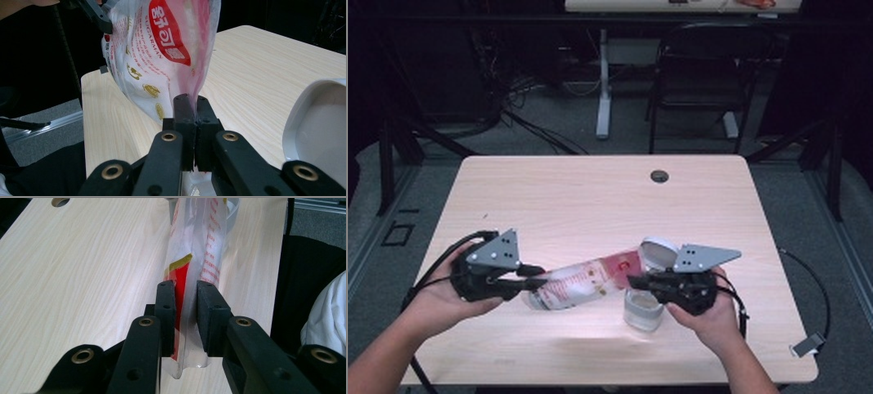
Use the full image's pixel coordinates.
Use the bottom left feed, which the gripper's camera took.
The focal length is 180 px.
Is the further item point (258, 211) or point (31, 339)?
point (258, 211)

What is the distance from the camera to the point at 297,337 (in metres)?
0.33

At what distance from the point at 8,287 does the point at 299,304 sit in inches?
23.23

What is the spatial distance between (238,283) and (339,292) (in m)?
0.17

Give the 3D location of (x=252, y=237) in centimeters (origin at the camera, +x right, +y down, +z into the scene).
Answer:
(15.0, -11.0, 33.3)

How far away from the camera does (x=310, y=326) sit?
0.30 metres

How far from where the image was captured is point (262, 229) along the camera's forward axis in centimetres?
33.7

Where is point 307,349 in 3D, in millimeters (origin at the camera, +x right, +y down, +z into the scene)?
(47, 19, 62)

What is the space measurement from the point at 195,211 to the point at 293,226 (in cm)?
123.8

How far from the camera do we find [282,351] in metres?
0.06

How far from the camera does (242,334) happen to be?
67 millimetres

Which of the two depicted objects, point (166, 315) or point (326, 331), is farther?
point (326, 331)

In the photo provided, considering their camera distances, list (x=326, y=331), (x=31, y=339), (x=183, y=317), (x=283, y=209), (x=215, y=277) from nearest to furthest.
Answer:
1. (x=183, y=317)
2. (x=215, y=277)
3. (x=326, y=331)
4. (x=31, y=339)
5. (x=283, y=209)

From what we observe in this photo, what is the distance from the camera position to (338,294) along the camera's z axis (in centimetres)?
29.1

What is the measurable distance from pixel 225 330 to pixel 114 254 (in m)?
0.32

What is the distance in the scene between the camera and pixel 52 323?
31.4 centimetres

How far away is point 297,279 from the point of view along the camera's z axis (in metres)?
0.37
